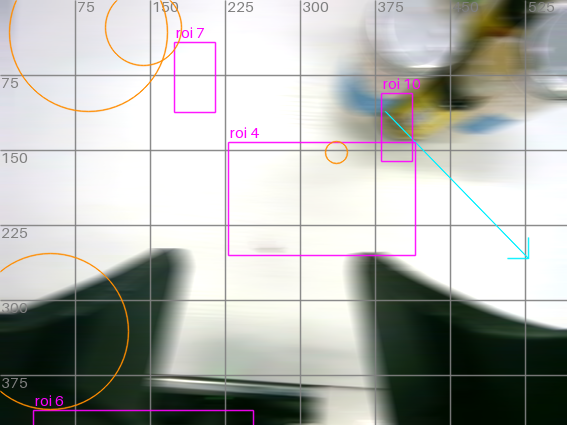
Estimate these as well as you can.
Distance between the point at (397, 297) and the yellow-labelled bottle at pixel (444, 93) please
Around 20.1 cm, point to point.
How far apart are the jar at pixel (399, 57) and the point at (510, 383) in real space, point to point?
The distance is about 19.7 cm.
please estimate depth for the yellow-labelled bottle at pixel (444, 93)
Depth: 24.7 cm.
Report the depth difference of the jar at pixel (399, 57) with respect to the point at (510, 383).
The gap is 15.0 cm.
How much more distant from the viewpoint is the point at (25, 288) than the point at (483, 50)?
Close to 13.9 cm.
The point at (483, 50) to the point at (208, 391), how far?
The distance is about 37.1 cm.
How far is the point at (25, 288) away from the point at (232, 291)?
Around 20.9 cm, point to point.
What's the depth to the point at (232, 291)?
Somewhere near 35.0 cm.
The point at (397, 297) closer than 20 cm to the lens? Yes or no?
yes
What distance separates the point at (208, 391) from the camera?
35.3 cm or so.
